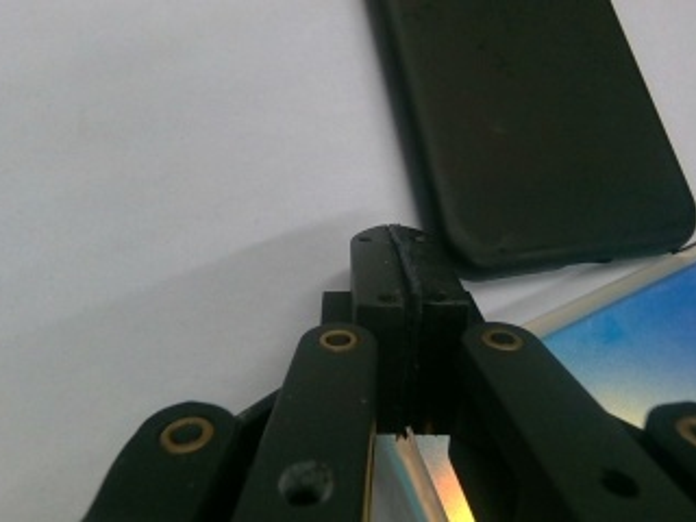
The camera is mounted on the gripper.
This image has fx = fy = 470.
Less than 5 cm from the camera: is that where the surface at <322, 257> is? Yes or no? no
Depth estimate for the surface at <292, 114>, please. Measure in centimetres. Along the camera's viewing axis, the surface at <292, 114> is 12.3 cm out.
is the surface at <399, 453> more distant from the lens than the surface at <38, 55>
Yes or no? no
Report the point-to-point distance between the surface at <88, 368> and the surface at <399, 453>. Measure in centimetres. Measured point to point, the surface at <88, 368> and the surface at <399, 453> are 6.5 cm apart.
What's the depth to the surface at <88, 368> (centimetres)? From the lens, the surface at <88, 368> is about 9.5 cm away.
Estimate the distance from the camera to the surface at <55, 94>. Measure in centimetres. The surface at <55, 94> has a depth from the camera of 11.1 cm.
